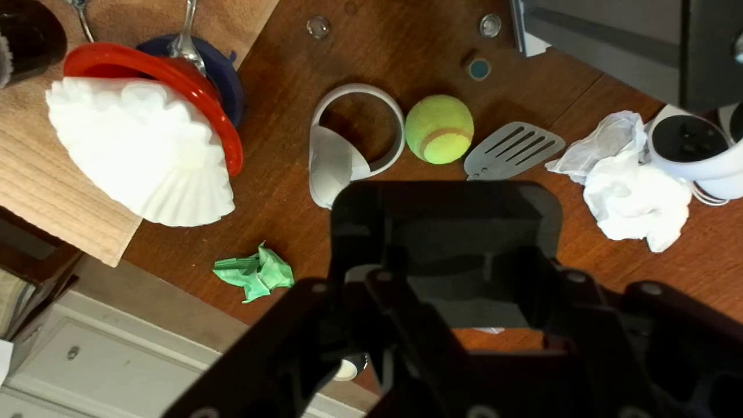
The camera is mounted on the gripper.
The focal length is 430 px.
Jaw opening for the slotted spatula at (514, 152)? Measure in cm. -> Somewhere near 9.0 cm.
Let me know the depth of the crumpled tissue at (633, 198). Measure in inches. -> I'd say 17.0 in.
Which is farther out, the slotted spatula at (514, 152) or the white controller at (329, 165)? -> I'd go with the slotted spatula.
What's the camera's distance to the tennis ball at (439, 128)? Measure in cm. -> Somewhere near 36.2 cm.
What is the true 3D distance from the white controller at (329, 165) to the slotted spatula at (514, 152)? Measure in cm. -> Looks like 18.7 cm.
